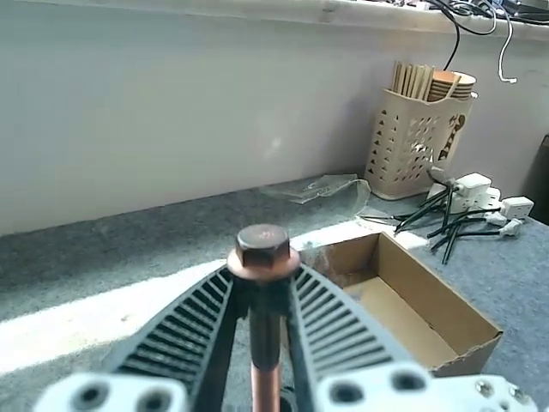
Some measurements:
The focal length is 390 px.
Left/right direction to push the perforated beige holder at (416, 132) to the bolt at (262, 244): left.
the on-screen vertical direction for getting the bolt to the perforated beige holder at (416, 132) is up
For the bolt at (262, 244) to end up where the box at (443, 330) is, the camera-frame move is 6 in right, 4 in down and 10 in forward.
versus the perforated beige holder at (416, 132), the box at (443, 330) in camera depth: closer
